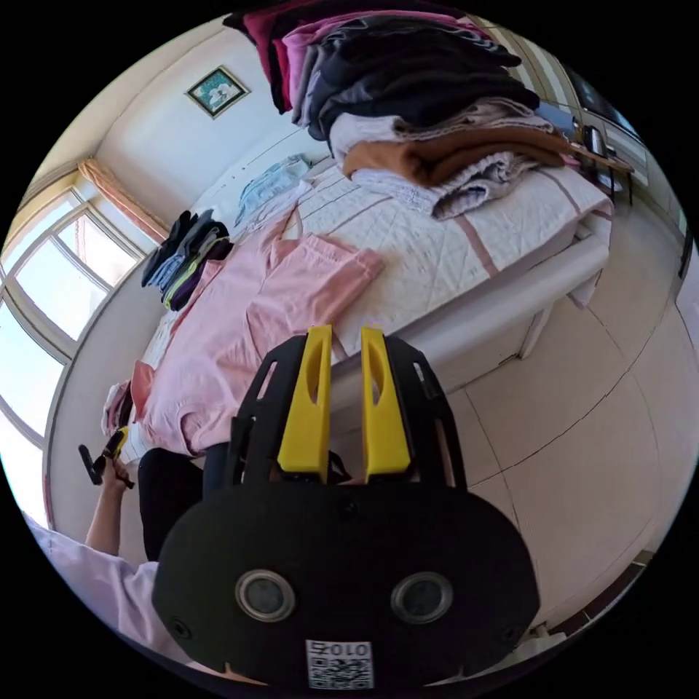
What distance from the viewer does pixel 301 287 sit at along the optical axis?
0.247 meters

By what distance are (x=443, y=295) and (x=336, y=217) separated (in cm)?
23.6

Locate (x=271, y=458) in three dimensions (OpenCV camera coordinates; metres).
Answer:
(-0.026, 0.034, 0.060)

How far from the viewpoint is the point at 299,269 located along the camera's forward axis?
263 millimetres

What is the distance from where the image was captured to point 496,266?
0.176m

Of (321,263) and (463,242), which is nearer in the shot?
(463,242)

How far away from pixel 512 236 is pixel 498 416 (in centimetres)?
62.3

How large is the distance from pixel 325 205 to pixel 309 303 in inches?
12.78

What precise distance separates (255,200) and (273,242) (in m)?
1.686

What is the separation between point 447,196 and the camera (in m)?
0.171

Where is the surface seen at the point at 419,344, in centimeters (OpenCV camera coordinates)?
(9.0, -1.6, 25.3)

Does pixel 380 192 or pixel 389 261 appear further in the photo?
pixel 380 192

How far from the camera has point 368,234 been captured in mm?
224

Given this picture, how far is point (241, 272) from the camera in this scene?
0.400 meters

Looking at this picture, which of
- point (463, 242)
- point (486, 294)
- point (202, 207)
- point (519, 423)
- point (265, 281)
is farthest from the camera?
point (202, 207)

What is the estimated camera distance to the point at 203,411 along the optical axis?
1.025 feet

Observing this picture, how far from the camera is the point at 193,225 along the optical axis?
0.608 metres

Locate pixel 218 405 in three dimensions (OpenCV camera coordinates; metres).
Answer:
(-0.221, 0.082, 0.295)

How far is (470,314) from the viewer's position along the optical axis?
23.6 centimetres

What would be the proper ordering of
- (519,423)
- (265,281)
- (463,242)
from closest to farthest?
(463,242), (265,281), (519,423)

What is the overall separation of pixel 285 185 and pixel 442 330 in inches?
75.09

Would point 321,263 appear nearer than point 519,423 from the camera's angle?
Yes

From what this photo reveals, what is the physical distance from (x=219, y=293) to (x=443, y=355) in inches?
19.80
